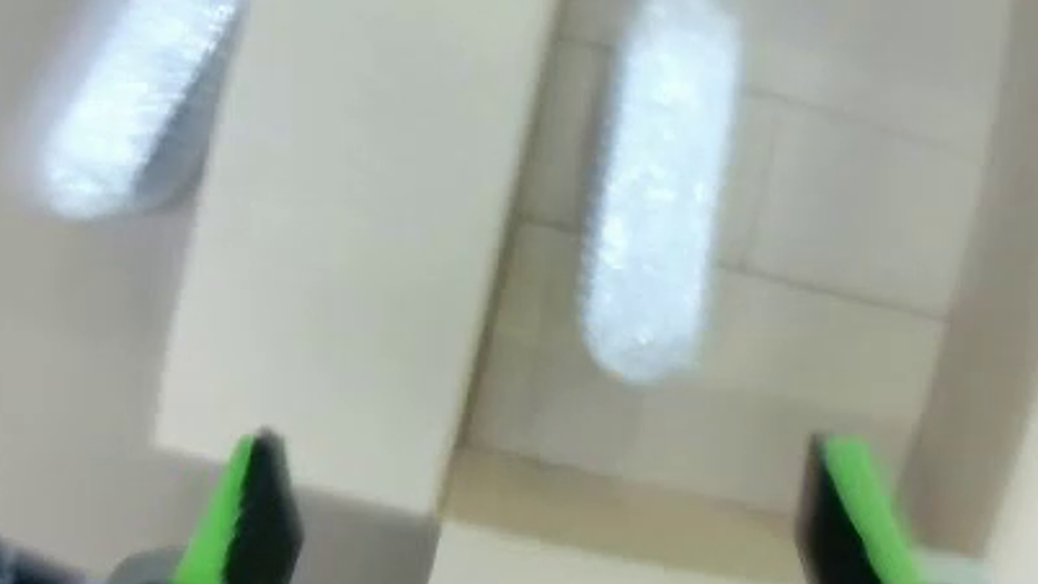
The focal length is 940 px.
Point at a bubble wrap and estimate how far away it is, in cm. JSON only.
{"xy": [667, 138], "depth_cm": 39.6}
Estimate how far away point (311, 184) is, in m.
0.366
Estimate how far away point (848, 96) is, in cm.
46.6
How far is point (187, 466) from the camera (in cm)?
49.7
